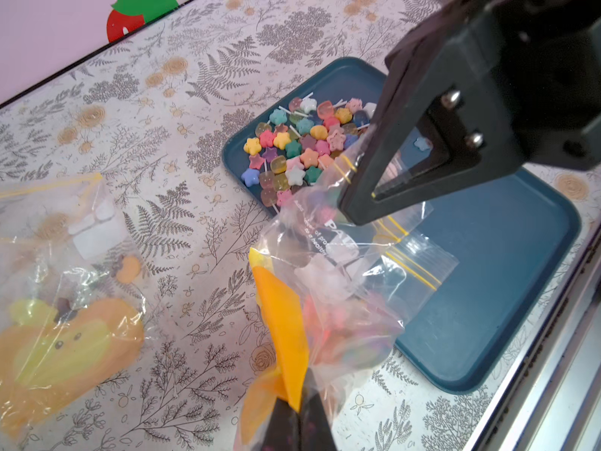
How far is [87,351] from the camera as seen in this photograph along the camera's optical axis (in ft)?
0.828

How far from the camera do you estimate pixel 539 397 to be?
0.750 feet

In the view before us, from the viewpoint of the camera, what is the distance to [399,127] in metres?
0.104

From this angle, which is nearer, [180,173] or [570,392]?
[570,392]

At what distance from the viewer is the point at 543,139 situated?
0.089 meters

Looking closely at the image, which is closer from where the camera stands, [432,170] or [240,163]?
[432,170]

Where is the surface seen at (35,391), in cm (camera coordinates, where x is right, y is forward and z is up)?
(-24.5, 22.8, -14.4)

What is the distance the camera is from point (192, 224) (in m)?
0.306

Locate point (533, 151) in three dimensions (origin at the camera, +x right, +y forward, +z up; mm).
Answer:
(87, 94, 26)

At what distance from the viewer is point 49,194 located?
1.073 ft

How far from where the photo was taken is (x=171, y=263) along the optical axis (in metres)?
0.288

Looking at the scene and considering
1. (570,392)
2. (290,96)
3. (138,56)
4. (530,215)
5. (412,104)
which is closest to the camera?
(412,104)

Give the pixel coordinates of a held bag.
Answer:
(339, 280)

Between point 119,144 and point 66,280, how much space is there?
18.0cm

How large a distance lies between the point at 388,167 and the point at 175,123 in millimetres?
350

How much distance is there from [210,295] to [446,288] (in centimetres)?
25.4

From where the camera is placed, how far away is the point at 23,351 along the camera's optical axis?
0.254 metres

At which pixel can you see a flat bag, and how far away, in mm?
[51, 273], 287 mm

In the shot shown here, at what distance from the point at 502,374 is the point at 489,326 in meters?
0.042
